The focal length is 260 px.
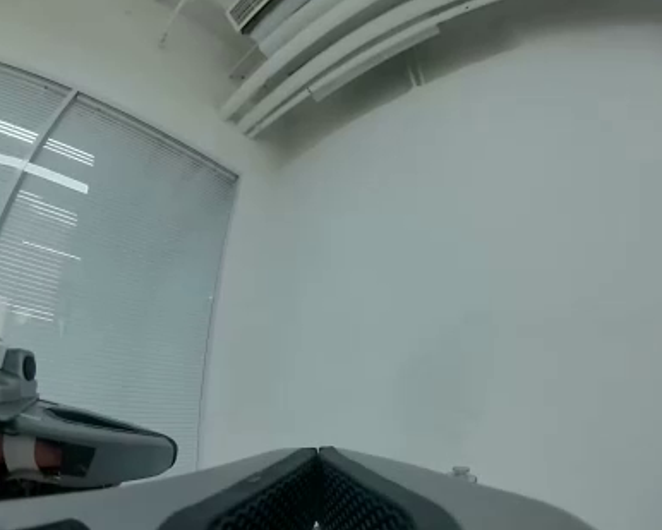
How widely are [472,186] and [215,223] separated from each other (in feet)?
4.28

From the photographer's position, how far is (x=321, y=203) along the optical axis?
1.45 m

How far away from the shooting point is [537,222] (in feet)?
2.47

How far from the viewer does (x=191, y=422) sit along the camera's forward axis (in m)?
1.02

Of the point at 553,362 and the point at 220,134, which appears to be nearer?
the point at 553,362

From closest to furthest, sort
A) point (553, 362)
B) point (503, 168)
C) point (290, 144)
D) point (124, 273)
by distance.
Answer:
point (553, 362) → point (503, 168) → point (124, 273) → point (290, 144)

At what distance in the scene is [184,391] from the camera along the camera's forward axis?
1.05 m

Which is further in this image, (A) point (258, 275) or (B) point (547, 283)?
(A) point (258, 275)

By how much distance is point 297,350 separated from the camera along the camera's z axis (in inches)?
43.79

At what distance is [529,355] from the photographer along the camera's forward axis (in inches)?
24.75

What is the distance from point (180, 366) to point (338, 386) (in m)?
0.79

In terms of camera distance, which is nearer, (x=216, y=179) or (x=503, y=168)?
(x=503, y=168)

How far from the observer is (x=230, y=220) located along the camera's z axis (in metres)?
1.52

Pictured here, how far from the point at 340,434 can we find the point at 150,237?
1254 millimetres

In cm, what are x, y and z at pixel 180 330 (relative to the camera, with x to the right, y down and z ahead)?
(-74.4, 29.8, 114.0)

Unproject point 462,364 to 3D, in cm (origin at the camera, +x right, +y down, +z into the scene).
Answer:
(42.4, 30.2, 73.4)

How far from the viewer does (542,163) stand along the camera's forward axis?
31.54 inches

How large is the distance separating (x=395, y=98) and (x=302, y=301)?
4.159 feet

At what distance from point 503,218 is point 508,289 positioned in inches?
10.08

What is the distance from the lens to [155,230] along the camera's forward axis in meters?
1.16

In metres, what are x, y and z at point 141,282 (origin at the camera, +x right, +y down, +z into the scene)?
(-0.882, 0.047, 1.052)

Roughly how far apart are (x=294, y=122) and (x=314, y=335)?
179.5 cm

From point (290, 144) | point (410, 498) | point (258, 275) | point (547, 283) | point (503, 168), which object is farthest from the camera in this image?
point (290, 144)
